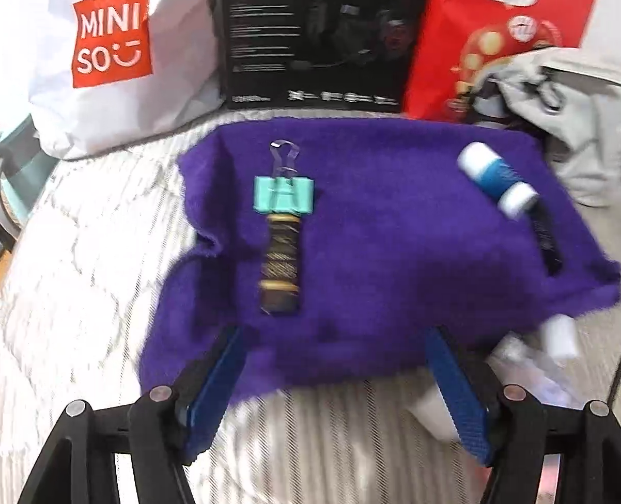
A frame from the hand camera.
more remote of the grey backpack @ (586, 115) and the white shopping bag @ (125, 17)	the grey backpack
the dark gold-banded tube @ (280, 262)-the black box @ (321, 12) closer to camera	the dark gold-banded tube
distance camera to the purple cloth @ (369, 261)	221 millimetres
the black stick @ (546, 242) distance from lens	225 millimetres
